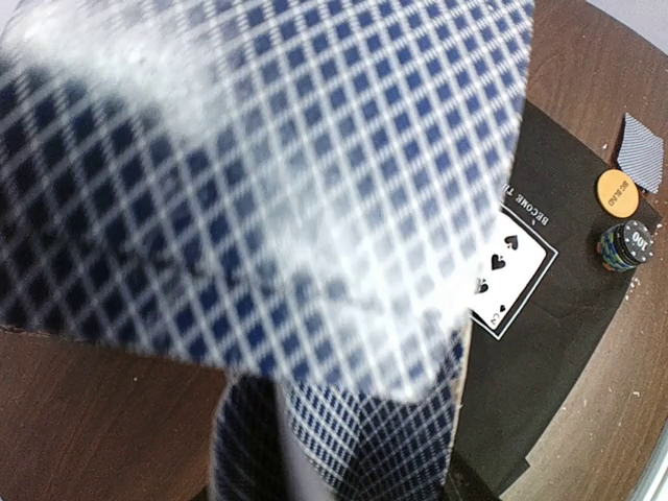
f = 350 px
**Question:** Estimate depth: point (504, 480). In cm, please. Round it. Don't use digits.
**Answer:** Twenty centimetres.

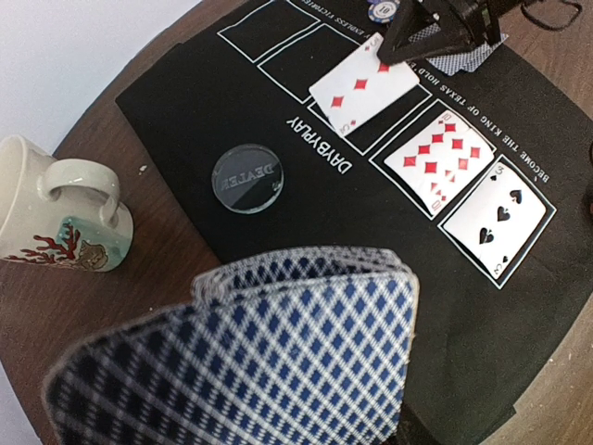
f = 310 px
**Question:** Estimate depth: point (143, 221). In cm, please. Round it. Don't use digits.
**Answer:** Twenty-seven centimetres.

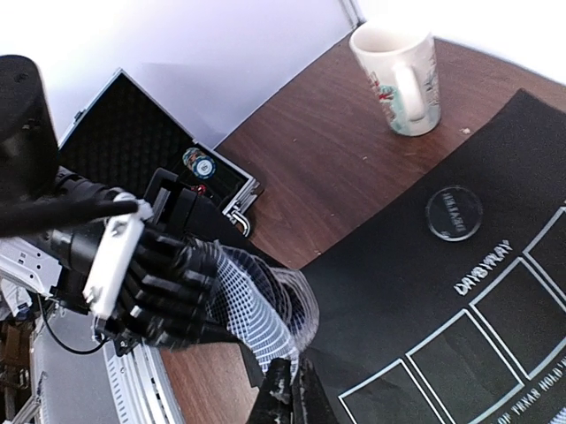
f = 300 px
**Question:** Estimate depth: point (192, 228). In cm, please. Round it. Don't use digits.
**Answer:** Sixteen centimetres.

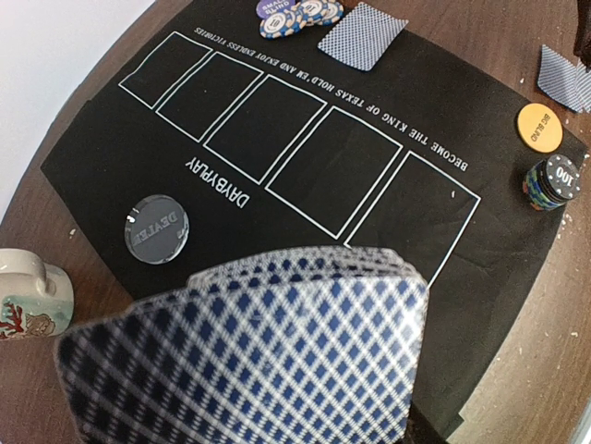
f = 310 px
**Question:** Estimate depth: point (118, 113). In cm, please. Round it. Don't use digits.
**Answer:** Twenty-eight centimetres.

